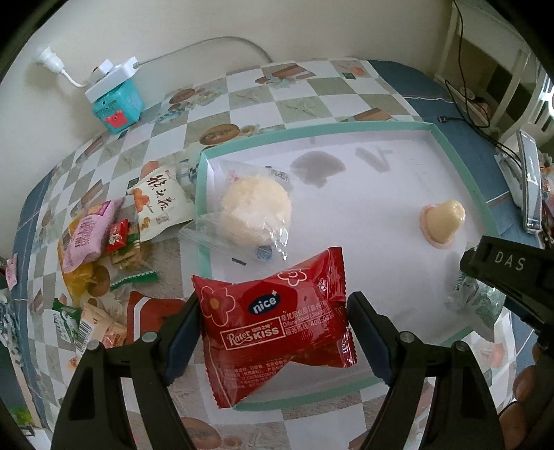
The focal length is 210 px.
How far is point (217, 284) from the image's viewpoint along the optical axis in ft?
0.31

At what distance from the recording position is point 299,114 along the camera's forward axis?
24.6 cm

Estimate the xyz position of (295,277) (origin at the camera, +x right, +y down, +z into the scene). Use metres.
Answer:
(0.009, 0.018, 0.093)

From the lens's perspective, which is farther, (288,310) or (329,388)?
(329,388)

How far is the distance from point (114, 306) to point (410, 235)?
1.029 feet

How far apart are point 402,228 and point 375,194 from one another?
43 millimetres

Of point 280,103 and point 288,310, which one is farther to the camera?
point 280,103

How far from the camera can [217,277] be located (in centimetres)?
17.1

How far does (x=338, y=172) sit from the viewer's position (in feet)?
0.67

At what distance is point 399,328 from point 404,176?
0.16m

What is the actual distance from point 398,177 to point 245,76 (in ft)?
1.02

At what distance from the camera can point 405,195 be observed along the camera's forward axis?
189 millimetres

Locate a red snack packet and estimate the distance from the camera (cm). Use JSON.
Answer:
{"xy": [277, 322], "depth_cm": 8.5}

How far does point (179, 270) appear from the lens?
0.604ft

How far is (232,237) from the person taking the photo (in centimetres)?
15.1

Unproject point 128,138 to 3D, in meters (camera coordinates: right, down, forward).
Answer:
(-0.262, -0.177, 0.280)

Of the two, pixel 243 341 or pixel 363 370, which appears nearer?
pixel 243 341

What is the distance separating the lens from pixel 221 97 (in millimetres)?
284
